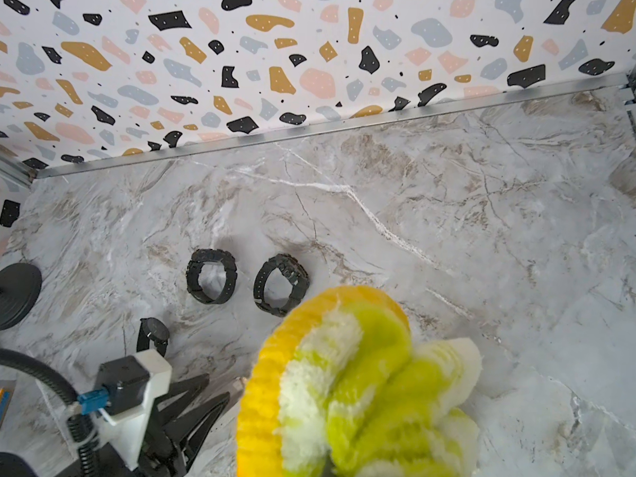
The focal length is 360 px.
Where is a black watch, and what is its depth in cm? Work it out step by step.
Pixel: (203, 255)
Opposite edges: (210, 304), (212, 249)
Apparent size = sqrt((212 - 210)^2 + (304 - 249)^2) = 55 px
Actual size ≈ 8.5 cm
Distance from the camera = focal length * actual size / apparent size = 360 * 8.5 / 55 = 55.6 cm
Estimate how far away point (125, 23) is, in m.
0.51
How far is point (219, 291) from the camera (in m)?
0.55
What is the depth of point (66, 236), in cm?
67.1
